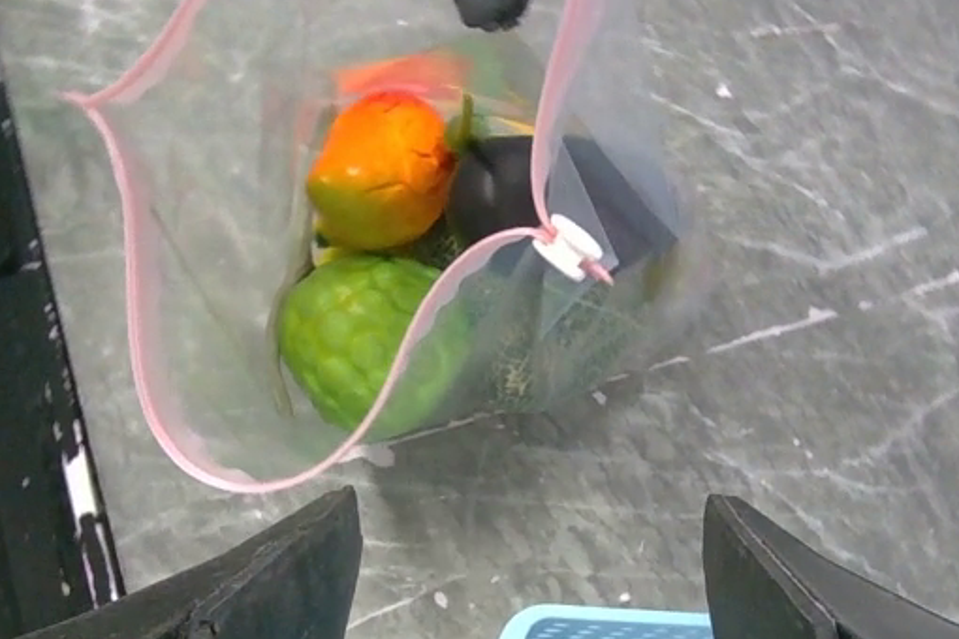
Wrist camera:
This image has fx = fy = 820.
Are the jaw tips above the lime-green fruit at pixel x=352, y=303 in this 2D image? No.
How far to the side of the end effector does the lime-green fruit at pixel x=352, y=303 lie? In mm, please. Centering the tool tip on the lime-green fruit at pixel x=352, y=303 calls for a sideways translation of 71 millimeters left.
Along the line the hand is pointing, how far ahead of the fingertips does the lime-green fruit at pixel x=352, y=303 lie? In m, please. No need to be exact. Moving straight along its axis, the tool tip reaches the level of the lime-green fruit at pixel x=352, y=303 after 0.14 meters.
